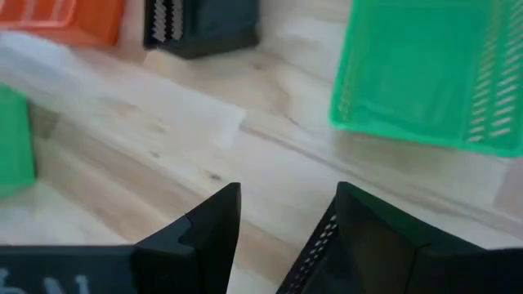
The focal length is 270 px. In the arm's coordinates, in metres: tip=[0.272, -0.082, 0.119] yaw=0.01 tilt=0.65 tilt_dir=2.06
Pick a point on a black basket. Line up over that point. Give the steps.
Black basket: at (215, 32)
Going straight down, the gripper lands at: (326, 200)
Offset right in the picture ~ -0.083 m
Offset up in the picture ~ 0.145 m
Picture right, in the arm's axes = (cos(yaw), sin(yaw)) = (cos(0.01), sin(0.01)) = (1.000, 0.010)
Picture up, in the arm's axes = (-sin(yaw), cos(yaw)) = (-0.010, 1.000)
Move = offset right * picture right + offset up * picture up = -0.083 * (1.000, 0.010) + 0.145 * (-0.010, 1.000) = (-0.084, 0.144) m
Target = tip + move = (0.272, -0.082) + (-0.084, 0.144) = (0.188, 0.062) m
Length of the move = sqrt((-0.084)**2 + 0.144**2) = 0.167 m
Lined up before the move (within 0.02 m)? 0.167 >= 0.02, so no
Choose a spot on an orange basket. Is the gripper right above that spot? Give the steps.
Orange basket: at (78, 23)
Going straight down, the gripper lands at: (326, 200)
Offset right in the picture ~ -0.236 m
Offset up in the picture ~ 0.180 m
Picture right, in the arm's axes = (cos(yaw), sin(yaw)) = (cos(0.01), sin(0.01)) = (1.000, 0.010)
Picture up, in the arm's axes = (-sin(yaw), cos(yaw)) = (-0.010, 1.000)
Move = offset right * picture right + offset up * picture up = -0.236 * (1.000, 0.010) + 0.180 * (-0.010, 1.000) = (-0.238, 0.178) m
Target = tip + move = (0.272, -0.082) + (-0.238, 0.178) = (0.034, 0.096) m
Length of the move = sqrt((-0.238)**2 + 0.178**2) = 0.297 m
Lined up (within 0.02 m)? 0.297 >= 0.02, so no
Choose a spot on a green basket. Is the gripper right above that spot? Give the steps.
Green basket: at (17, 171)
Going straight down, the gripper lands at: (326, 200)
Offset right in the picture ~ -0.348 m
Offset up in the picture ~ 0.034 m
Picture right, in the arm's axes = (cos(yaw), sin(yaw)) = (cos(0.01), sin(0.01)) = (1.000, 0.010)
Picture up, in the arm's axes = (-sin(yaw), cos(yaw)) = (-0.010, 1.000)
Move = offset right * picture right + offset up * picture up = -0.348 * (1.000, 0.010) + 0.034 * (-0.010, 1.000) = (-0.348, 0.031) m
Target = tip + move = (0.272, -0.082) + (-0.348, 0.031) = (-0.076, -0.051) m
Length of the move = sqrt((-0.348)**2 + 0.031**2) = 0.349 m
Lined up (within 0.02 m)? 0.349 >= 0.02, so no
